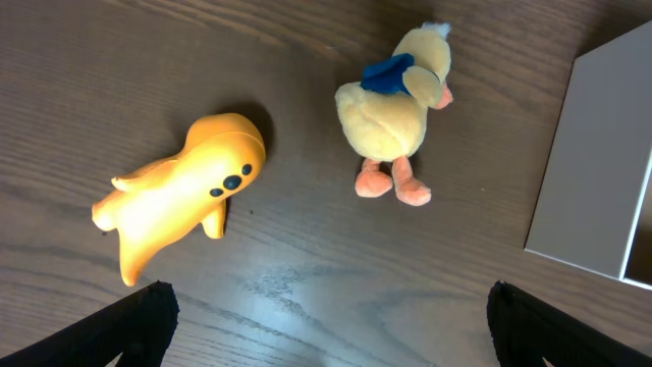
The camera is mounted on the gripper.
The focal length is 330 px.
Q: Is the gripper more to the left than the yellow plush duck near (x=383, y=102) is?
A: yes
Q: Is the gripper more to the left than the orange toy near (x=166, y=198) is?
A: no
Q: In the gripper's frame of reference, is the yellow plush duck near (x=383, y=102) up or down from the jaws' axis, and how much?
A: up by 19 millimeters
